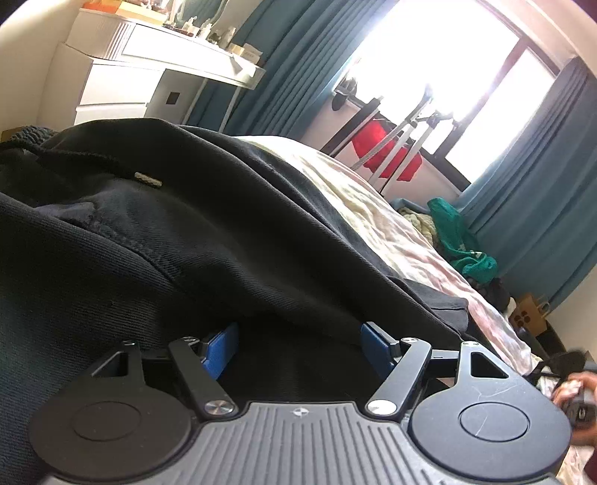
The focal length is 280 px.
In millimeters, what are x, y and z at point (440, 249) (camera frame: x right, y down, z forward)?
(776, -59, 1423)

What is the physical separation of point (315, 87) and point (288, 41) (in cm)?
39.9

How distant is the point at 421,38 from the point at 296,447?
2.171 m

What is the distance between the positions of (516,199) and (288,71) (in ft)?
5.481

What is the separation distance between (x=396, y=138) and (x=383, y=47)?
89.4 cm

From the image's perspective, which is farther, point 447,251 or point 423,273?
point 447,251

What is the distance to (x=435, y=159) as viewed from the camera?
5.323 feet

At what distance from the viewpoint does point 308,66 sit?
143.3 cm

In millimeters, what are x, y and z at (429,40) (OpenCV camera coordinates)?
(878, -1506, 1307)

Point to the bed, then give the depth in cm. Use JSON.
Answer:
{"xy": [381, 209], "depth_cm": 58.9}

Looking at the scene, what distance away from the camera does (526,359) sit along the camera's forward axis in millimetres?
597

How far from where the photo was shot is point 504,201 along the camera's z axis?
139.7 centimetres

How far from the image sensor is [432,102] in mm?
1009

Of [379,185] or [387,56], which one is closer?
[379,185]

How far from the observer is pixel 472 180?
1.583 m

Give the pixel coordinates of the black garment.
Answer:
(194, 239)

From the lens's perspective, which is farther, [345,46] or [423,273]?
[345,46]

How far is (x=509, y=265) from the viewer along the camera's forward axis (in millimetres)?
1503

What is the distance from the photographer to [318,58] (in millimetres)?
1396
